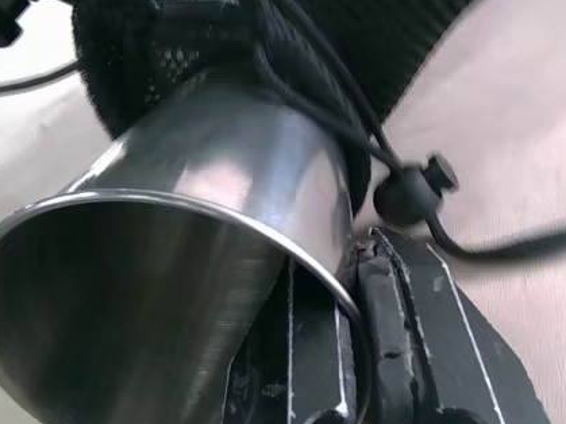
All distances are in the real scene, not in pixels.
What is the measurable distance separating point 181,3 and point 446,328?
0.252ft

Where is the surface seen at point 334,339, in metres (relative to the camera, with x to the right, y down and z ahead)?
(0.006, 0.015, 0.064)

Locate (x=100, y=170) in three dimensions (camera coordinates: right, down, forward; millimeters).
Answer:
(-24, -6, 72)

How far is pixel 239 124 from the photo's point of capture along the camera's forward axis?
84mm

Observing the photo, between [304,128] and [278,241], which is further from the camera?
[304,128]

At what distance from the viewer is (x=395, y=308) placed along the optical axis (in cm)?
6.9

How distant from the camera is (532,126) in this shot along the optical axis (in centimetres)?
13.7

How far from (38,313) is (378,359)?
5.4cm

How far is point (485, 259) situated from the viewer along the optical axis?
11.4 centimetres

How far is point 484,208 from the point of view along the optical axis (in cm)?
12.5

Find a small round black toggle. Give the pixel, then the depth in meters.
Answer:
(412, 192), 0.117 meters

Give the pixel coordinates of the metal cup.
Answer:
(154, 315)

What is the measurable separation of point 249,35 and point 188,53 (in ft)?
0.066

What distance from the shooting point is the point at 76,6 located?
0.412 feet

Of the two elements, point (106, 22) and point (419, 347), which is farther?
point (106, 22)

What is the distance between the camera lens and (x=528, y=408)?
59 mm

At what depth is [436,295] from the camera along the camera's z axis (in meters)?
0.070

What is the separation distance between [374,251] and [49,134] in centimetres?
23.5

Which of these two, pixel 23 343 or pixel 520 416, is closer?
pixel 520 416
